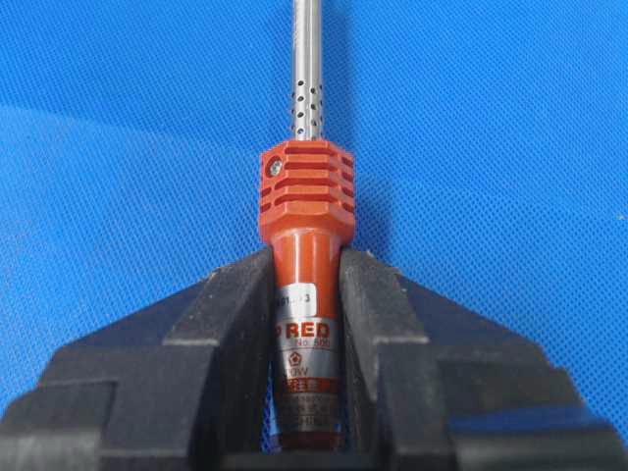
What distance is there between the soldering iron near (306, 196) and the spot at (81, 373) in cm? About 8.2 cm.
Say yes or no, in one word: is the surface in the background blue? Yes
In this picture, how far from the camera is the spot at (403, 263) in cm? About 15.8 cm.
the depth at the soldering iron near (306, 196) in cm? About 14.8 cm.
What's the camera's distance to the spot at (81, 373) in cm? About 7.5 cm.
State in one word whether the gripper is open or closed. Closed
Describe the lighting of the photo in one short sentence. The scene is brightly lit, with a soft shadow on parts of the background.
